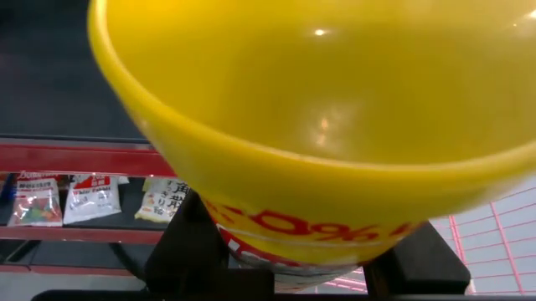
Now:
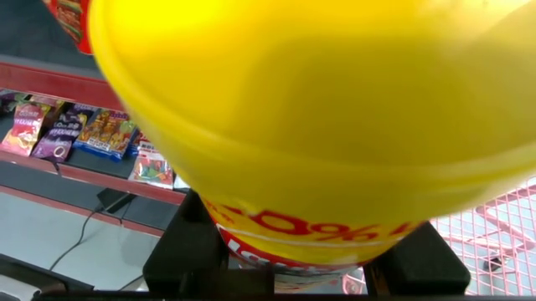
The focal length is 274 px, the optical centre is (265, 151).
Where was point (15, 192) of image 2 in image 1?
out of view
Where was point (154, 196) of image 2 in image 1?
[44, 237]
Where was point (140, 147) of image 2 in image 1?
[18, 188]
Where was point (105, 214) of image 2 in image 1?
[7, 264]
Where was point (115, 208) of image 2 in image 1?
[19, 256]
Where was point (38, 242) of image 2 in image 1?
out of view
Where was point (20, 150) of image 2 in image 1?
out of view
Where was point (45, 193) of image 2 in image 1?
out of view
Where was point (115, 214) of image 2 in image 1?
[20, 262]
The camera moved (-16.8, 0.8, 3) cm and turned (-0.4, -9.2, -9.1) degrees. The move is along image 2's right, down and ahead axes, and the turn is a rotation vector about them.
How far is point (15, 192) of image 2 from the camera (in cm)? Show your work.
Match in image 1: out of view, so can't triangulate
Depth by eye ≈ 119.2 cm
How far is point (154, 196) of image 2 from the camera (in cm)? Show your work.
Match in image 1: (44, 237)
Lens distortion: small
With the camera's turn undone = (44, 237) rotated by (0.4, 9.2, 9.1) degrees = (100, 197)
Parallax in x = 100 − 154 = -54 px
Pixels from centre = 100 − 265 = -165 px
Depth = (focal length × move right − pixels from centre × move ahead) ÷ parallax = (274 × (-16.8) − (-165) × 3) ÷ (-54) = (-4603.2 − (-495)) ÷ (-54) = -4108.2 ÷ (-54) = 76.1 cm
